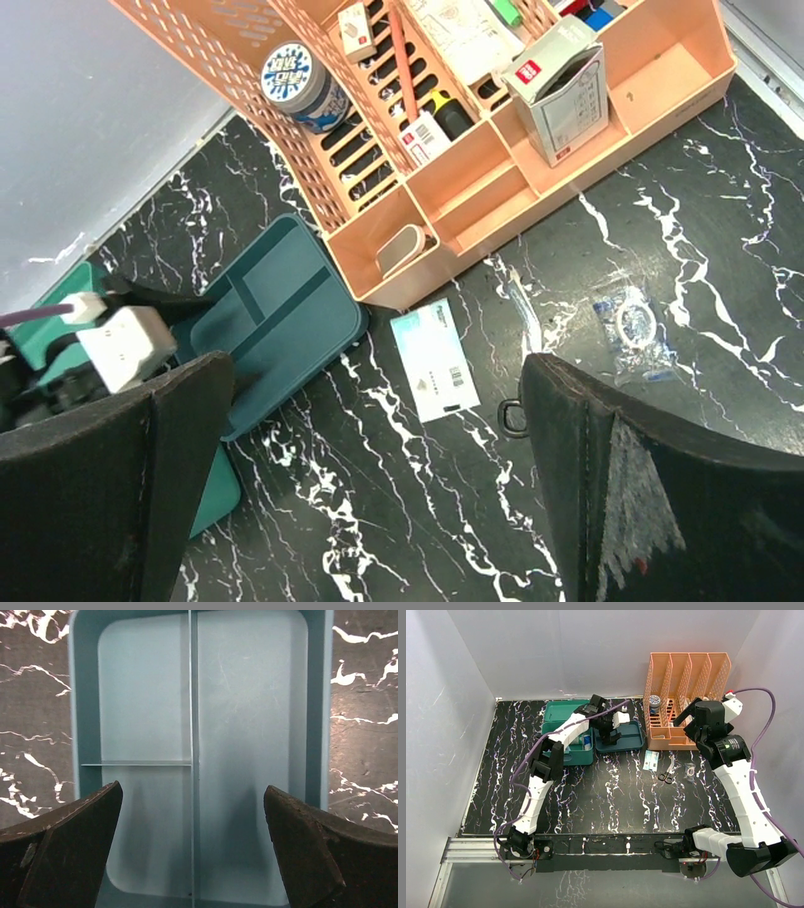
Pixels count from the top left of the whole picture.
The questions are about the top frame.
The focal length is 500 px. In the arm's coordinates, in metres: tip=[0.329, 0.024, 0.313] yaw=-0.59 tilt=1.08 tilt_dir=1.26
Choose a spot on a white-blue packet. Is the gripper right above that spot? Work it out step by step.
White-blue packet: pixel (434, 359)
Where the gripper would land: (542, 369)
Offset right in the image ≈ -0.096 m
Offset up in the image ≈ 0.009 m
Image right, in the arm's axes = (cos(yaw), sin(yaw)) = (cos(-0.59), sin(-0.59)) = (0.831, -0.556)
Image up, in the arm's axes = (-sin(yaw), cos(yaw)) = (0.556, 0.831)
Move = offset right × image right + offset up × image up = -0.096 × (0.831, -0.556) + 0.009 × (0.556, 0.831) = (-0.075, 0.061) m
New position = tip + move = (0.329, 0.024) + (-0.075, 0.061) = (0.254, 0.085) m
Length of the move = √((-0.075)² + 0.061²) = 0.097 m
Lined up (within 0.02 m)? 0.097 ≥ 0.02, so no
